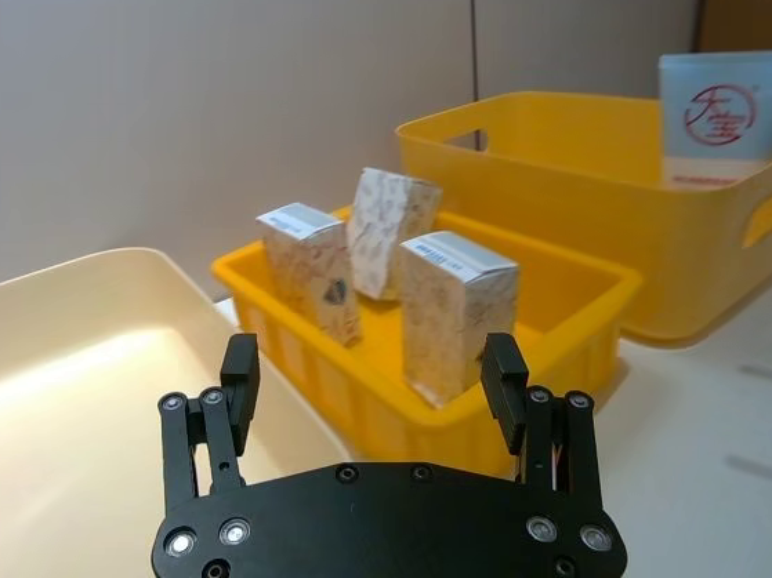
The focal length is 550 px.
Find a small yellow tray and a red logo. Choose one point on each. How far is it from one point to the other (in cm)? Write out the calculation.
Small yellow tray: at (573, 298), depth ≈ 35.7 cm
Red logo: at (721, 112), depth ≈ 34.6 cm
Difference across the image ≈ 15.2 cm
Depth difference = 35.7 - 34.6 = 1.1 cm
Total distance = √(difference across the image² + depth difference²) = √(15.2² + 1.1²) = 15.2 cm
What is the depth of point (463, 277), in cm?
27.5
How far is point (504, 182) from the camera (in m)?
0.409
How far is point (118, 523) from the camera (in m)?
0.292
